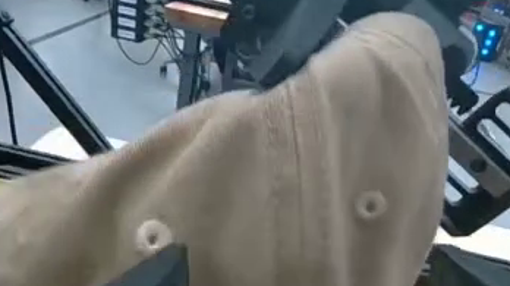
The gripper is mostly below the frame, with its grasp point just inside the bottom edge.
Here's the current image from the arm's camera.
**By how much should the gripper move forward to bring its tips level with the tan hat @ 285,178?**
Approximately 1.1 cm

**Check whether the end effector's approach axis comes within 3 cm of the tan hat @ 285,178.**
Yes

